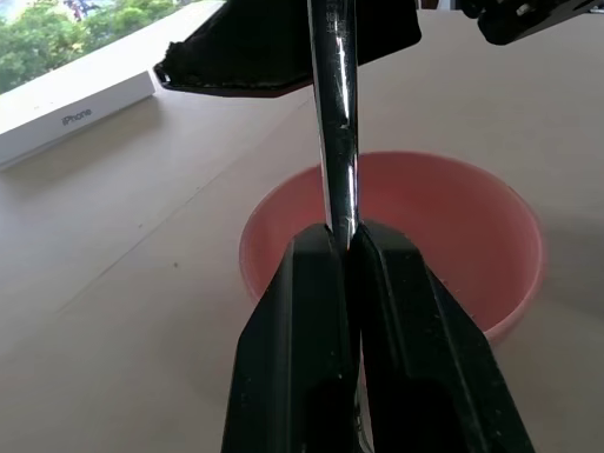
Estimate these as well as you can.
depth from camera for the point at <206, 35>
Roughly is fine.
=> 13 cm
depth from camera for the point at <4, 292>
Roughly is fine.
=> 27 cm
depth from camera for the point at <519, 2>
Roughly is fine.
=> 14 cm
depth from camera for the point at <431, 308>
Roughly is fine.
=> 7 cm
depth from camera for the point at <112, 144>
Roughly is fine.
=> 40 cm
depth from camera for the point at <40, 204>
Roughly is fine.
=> 35 cm
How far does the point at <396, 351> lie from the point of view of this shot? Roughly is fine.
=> 6 cm
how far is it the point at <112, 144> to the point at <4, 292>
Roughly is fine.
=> 17 cm
